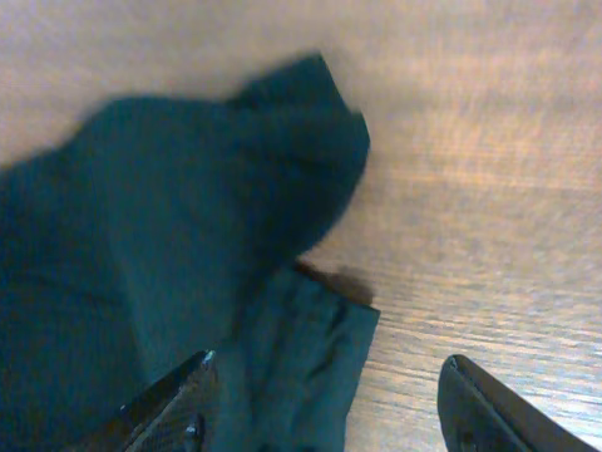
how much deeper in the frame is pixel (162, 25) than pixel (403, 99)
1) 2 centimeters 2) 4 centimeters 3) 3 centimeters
2
